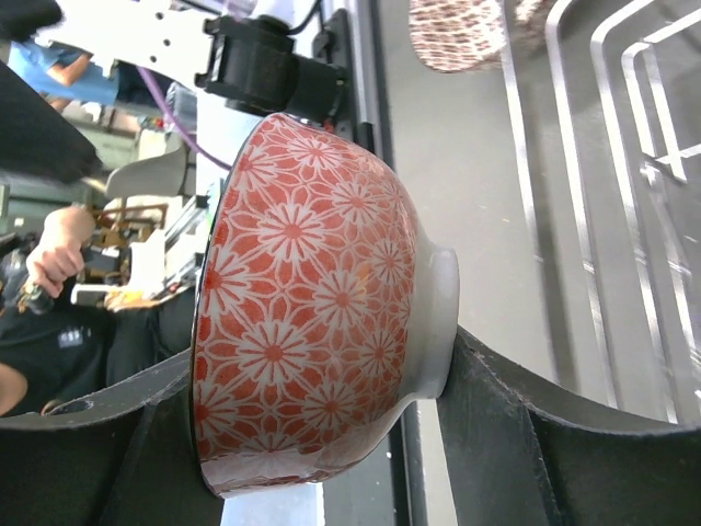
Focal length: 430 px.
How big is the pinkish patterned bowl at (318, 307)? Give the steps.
Actual size ≈ 8.7 cm
Edge pixels: (307, 482), (346, 141)
Apparent size = √((346 − 307)² + (482 − 141)²) = 343 px
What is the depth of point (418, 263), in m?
0.108
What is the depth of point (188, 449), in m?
0.089
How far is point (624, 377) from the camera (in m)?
0.234
